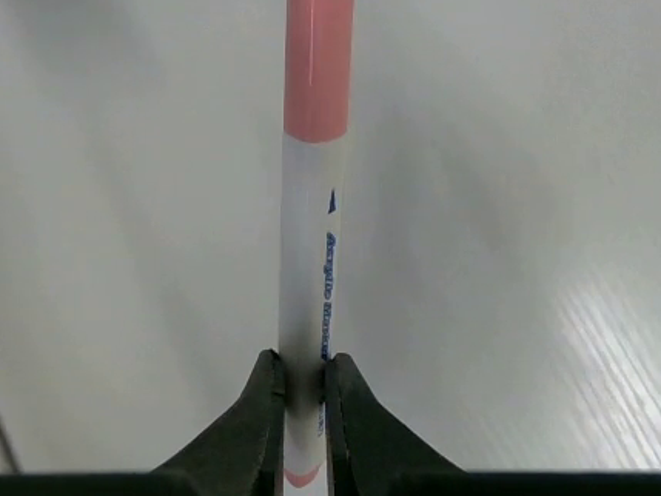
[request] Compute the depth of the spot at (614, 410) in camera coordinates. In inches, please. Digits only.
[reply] 10.4
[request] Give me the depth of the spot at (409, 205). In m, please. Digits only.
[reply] 0.297
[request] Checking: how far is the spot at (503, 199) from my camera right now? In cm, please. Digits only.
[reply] 28.4
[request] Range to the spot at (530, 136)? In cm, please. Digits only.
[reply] 28.2
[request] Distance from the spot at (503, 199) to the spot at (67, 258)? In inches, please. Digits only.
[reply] 9.9
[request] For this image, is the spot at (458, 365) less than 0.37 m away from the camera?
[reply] Yes
